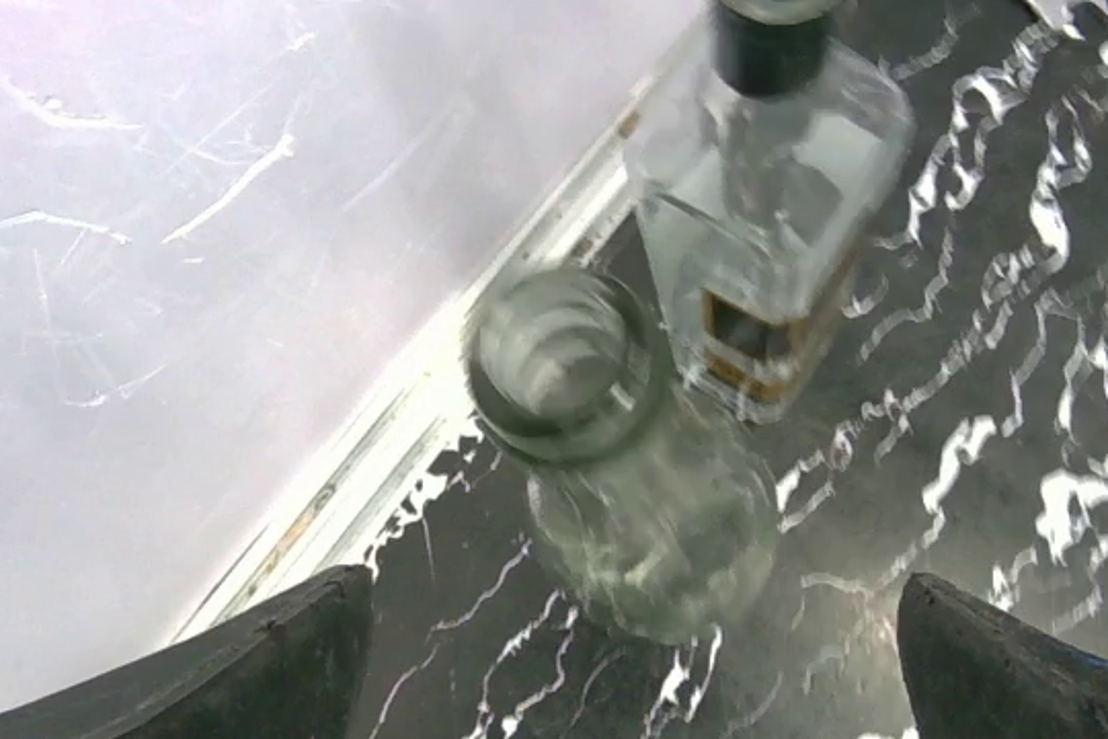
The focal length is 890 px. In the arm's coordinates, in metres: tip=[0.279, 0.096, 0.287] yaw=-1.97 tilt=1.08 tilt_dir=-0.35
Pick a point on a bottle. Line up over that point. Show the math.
Bottle: at (772, 134)
Going straight down, the gripper lands at: (673, 627)
Gap right in the image ~ 0.031 m
Gap up in the image ~ 0.120 m
Image right, in the arm's axes = (cos(yaw), sin(yaw)) = (cos(-1.97), sin(-1.97)) = (-0.389, -0.921)
Image up, in the arm's axes = (-sin(yaw), cos(yaw)) = (0.921, -0.389)
Move = gap right * image right + gap up * image up = 0.031 * (-0.389, -0.921) + 0.120 * (0.921, -0.389) = (0.098, -0.075) m
Target = tip + move = (0.279, 0.096) + (0.098, -0.075) = (0.377, 0.021) m
Distance to move = sqrt(0.098**2 + (-0.075)**2) = 0.123 m
Lined up to begin with (within 0.02 m)? 0.123 >= 0.02, so no
